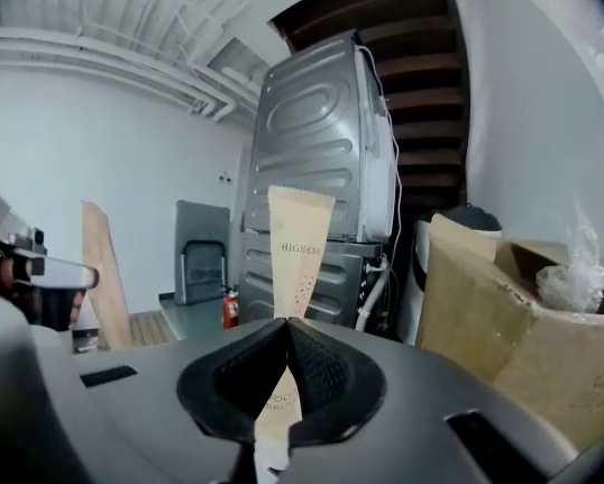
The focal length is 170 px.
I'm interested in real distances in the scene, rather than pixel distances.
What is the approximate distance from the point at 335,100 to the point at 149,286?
212.2 cm

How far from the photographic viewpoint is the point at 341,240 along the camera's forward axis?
46.1cm

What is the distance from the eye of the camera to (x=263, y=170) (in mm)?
618

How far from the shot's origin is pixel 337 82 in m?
0.43

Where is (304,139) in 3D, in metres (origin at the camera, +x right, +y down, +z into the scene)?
(0.012, -0.341, 0.511)

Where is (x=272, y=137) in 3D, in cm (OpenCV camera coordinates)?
(-11.5, -41.1, 59.2)

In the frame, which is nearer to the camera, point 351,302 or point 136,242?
point 351,302

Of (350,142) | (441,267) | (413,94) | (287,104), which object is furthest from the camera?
(413,94)

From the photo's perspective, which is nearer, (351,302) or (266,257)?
(351,302)

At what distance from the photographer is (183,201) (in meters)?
1.43

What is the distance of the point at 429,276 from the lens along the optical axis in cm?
39.5

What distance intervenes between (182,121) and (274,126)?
1.74m

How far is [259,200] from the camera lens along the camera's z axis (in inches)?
24.77

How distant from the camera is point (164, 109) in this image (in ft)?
3.98

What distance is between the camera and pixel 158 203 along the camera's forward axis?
138.2 centimetres

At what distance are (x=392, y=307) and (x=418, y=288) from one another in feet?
0.58

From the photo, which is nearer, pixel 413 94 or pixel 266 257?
pixel 266 257

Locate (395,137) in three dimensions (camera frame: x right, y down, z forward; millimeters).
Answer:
(854, -925, 1265)

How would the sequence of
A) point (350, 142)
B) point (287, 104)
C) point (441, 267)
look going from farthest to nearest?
1. point (287, 104)
2. point (350, 142)
3. point (441, 267)

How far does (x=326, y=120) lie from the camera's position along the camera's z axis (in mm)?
466

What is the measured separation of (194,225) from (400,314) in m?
1.93

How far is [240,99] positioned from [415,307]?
7.938ft

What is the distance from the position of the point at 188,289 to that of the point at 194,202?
0.90m
